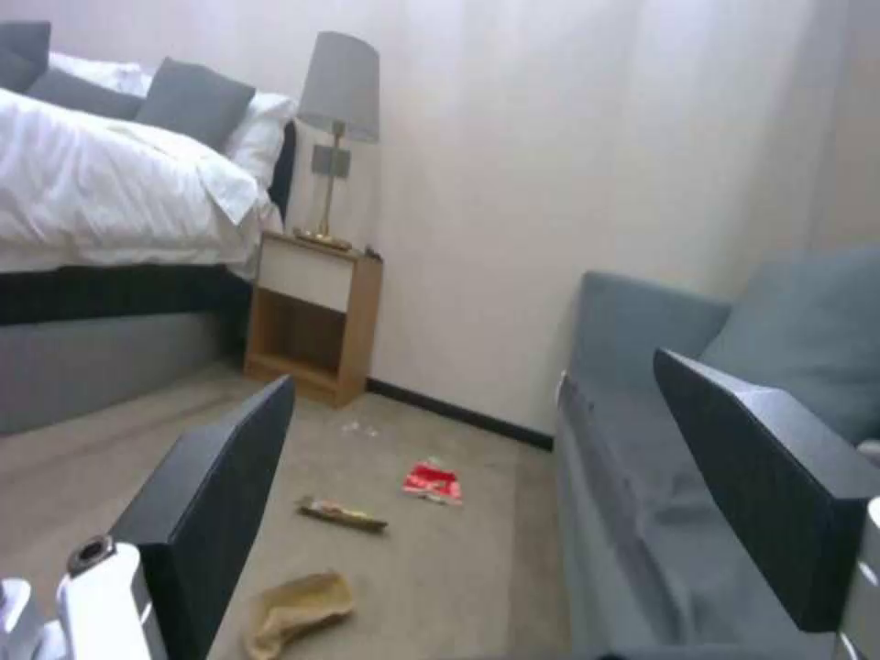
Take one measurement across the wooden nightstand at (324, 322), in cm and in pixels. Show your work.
Actual size: about 47.9 cm
Edge pixels: (251, 310), (373, 331)
Apparent size = sqrt((373 - 251)^2 + (331 - 310)^2) = 124 px
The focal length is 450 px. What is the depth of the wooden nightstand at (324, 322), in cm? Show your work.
Distance from the camera = focal length * actual size / apparent size = 450 * 47.9 / 124 = 173.8 cm
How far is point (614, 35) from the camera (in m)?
1.724
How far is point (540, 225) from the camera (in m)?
1.832
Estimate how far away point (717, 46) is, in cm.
165.8
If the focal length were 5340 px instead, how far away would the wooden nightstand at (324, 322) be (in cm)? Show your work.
Distance from the camera = focal length * actual size / apparent size = 5340 * 47.9 / 124 = 2062.8 cm
